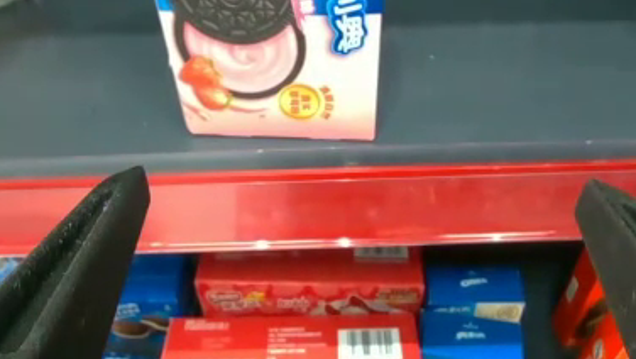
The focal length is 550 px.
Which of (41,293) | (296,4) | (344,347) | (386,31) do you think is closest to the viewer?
(41,293)

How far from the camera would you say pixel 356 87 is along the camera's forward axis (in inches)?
9.44

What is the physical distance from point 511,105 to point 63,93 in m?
0.240

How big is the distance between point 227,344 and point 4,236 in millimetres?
263

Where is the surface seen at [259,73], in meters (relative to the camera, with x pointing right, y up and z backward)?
(-0.025, 0.044, -0.238)

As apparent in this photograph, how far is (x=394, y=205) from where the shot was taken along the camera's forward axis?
24.8cm

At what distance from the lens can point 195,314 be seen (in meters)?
0.537

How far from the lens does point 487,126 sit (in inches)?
11.16

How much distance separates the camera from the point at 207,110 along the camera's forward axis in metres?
0.255

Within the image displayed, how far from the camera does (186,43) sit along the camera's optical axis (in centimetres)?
23.2

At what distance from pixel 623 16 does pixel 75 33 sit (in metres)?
0.349

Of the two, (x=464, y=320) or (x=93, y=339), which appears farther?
(x=464, y=320)

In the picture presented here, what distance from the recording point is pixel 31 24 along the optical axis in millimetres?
358

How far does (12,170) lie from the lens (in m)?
0.259

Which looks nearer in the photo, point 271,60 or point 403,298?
point 271,60

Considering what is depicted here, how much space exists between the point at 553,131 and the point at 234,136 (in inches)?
6.28

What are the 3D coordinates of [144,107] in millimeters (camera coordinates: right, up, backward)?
(-90, 37, -289)

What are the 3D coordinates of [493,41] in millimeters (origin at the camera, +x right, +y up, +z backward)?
(107, 83, -343)

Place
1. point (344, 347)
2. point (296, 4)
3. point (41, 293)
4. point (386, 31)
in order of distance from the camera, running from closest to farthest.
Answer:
1. point (41, 293)
2. point (296, 4)
3. point (386, 31)
4. point (344, 347)

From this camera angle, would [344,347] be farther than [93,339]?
Yes

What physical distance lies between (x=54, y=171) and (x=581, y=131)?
0.842 ft

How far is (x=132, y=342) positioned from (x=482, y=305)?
343 millimetres

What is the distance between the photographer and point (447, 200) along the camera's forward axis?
24.7 cm
